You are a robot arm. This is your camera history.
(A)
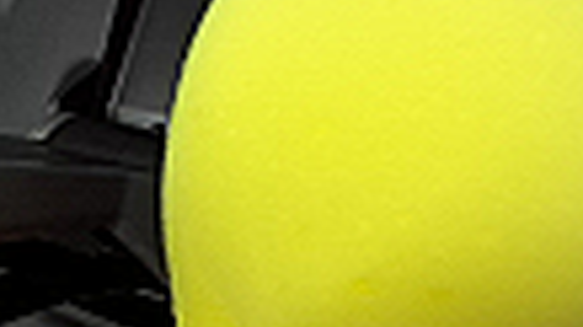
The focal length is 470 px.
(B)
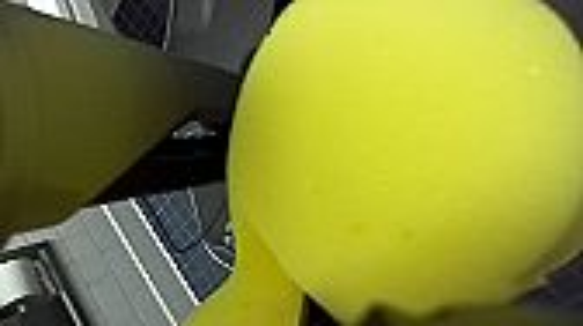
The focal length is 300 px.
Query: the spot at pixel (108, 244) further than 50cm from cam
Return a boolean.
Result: true
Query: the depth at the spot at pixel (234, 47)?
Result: roughly 49.3cm
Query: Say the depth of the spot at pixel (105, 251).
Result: roughly 100.0cm
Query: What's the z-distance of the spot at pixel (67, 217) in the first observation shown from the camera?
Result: roughly 19.0cm
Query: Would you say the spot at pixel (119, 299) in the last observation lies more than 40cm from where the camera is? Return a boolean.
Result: true
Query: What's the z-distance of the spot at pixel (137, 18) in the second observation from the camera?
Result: roughly 100.4cm
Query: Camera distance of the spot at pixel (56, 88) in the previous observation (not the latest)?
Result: roughly 44.2cm
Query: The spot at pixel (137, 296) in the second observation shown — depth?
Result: roughly 95.8cm
